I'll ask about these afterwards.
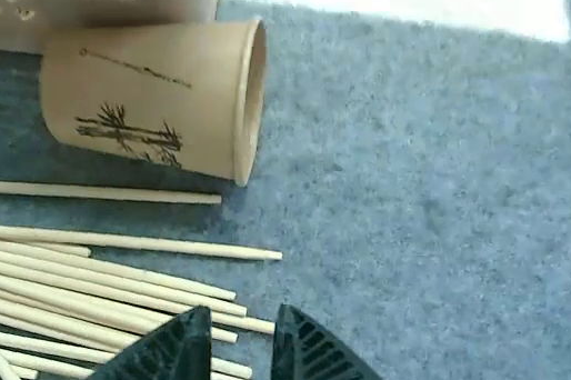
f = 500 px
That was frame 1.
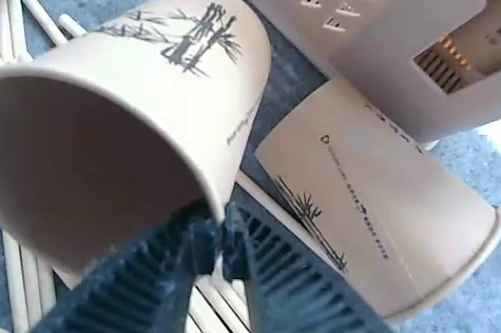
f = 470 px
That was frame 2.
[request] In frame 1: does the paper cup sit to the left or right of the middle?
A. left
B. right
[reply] A
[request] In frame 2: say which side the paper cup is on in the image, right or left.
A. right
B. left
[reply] A
